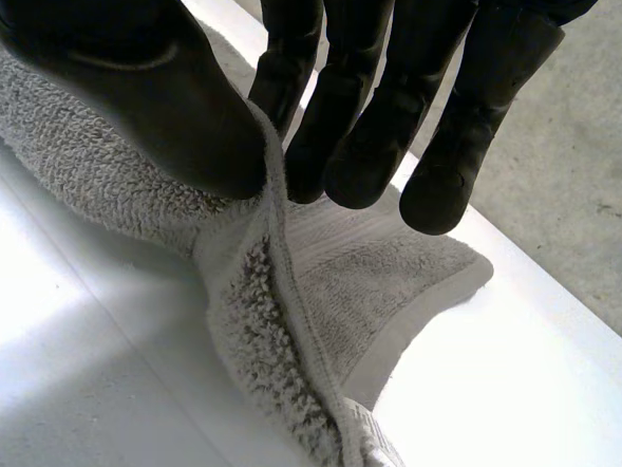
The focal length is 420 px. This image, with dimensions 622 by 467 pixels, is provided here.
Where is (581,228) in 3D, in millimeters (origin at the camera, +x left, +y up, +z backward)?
(-356, 6, -552)

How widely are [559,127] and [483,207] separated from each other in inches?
5.45

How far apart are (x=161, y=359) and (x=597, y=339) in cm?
51.4

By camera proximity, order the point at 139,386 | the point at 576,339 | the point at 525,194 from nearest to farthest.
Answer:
the point at 139,386 → the point at 576,339 → the point at 525,194

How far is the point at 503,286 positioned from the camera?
0.44m

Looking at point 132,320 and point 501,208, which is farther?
point 501,208

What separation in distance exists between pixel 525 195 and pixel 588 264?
12.1 cm

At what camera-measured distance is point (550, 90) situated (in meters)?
0.53

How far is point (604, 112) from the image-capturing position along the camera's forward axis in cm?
51.1

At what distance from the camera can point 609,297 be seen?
0.56 meters

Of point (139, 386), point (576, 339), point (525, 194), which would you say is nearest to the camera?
point (139, 386)

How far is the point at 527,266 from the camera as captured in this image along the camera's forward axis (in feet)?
1.78

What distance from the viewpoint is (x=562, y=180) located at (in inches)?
21.63

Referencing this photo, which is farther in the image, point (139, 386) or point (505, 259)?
point (505, 259)

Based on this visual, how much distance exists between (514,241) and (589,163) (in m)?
0.13

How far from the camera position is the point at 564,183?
549mm

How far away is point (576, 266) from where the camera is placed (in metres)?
0.57

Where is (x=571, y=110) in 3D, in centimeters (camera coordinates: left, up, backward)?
(-32.7, 15.4, -52.6)

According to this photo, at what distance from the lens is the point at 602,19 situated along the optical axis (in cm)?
49.2

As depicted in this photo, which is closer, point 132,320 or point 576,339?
point 132,320

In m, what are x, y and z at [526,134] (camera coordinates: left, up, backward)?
(-0.286, 0.131, -0.557)

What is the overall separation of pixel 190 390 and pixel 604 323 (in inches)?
22.93
